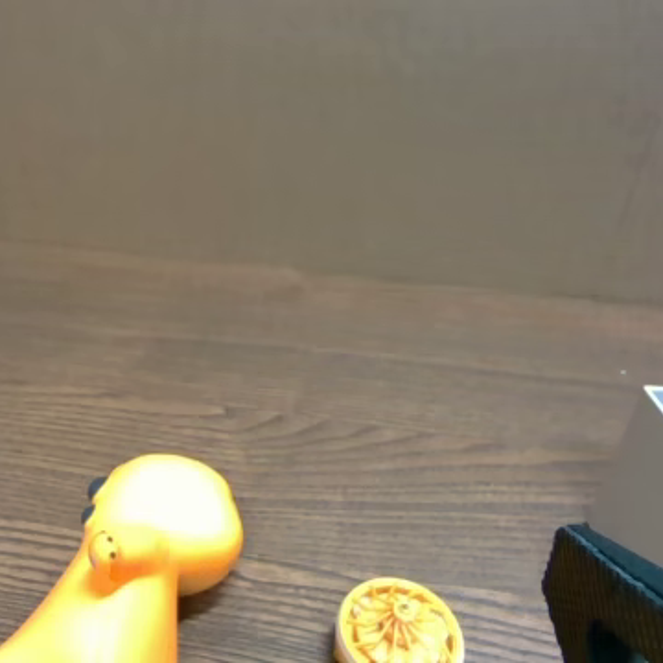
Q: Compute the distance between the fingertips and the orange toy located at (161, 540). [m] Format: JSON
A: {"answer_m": 0.149}
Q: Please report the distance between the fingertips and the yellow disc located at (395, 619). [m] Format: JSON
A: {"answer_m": 0.184}
